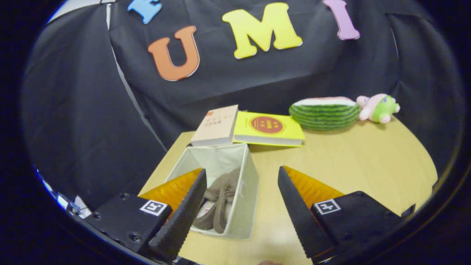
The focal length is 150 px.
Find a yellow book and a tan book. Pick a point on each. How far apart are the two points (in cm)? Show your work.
Yellow book: at (268, 129), depth ≈ 57.0 cm
Tan book: at (213, 134), depth ≈ 56.2 cm
Difference across the image ≈ 21.1 cm
Depth difference = 57.0 - 56.2 = 0.8 cm
Total distance = √(difference across the image² + depth difference²) = √(21.1² + 0.8²) = 21.1 cm
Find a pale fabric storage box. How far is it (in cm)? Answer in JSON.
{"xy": [219, 159], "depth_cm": 41.8}
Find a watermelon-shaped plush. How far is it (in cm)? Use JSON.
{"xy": [320, 113], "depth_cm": 52.2}
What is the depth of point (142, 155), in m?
0.83
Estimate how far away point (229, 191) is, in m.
0.38
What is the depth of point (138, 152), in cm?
80.7
